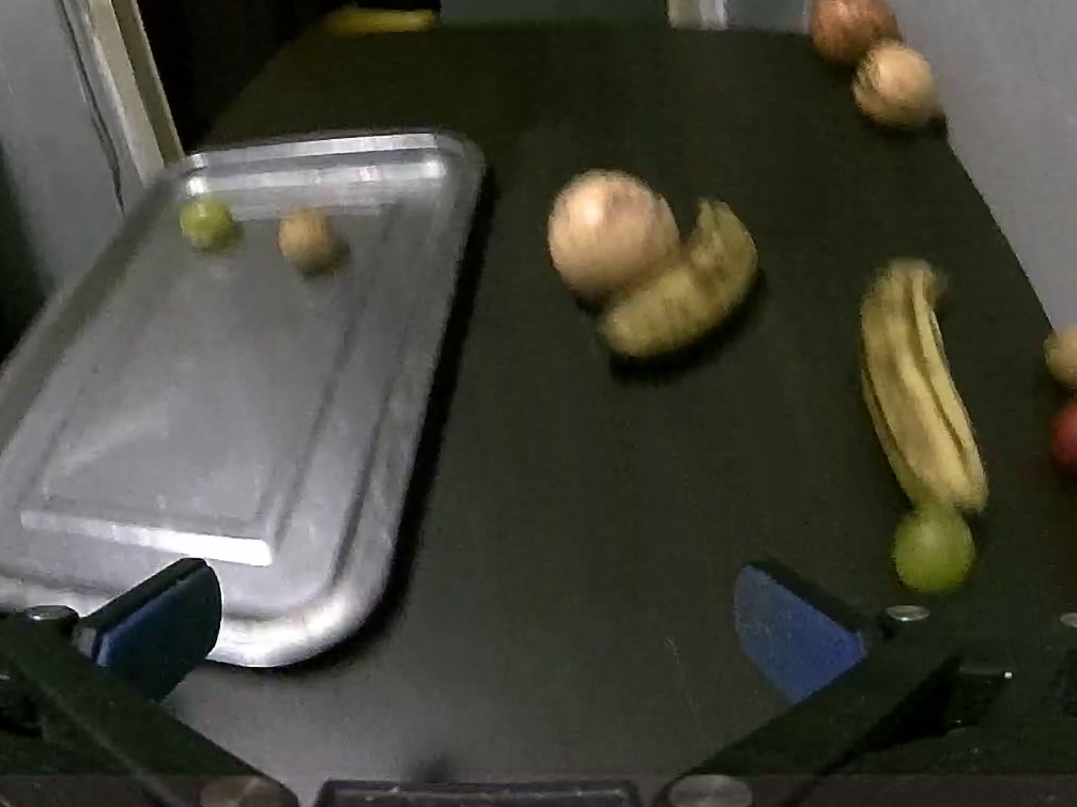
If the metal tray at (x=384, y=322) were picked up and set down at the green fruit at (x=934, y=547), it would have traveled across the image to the right.
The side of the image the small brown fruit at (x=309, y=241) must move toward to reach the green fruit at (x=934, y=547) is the right.
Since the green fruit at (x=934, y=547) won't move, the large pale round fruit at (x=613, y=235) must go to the right in the image to meet it.
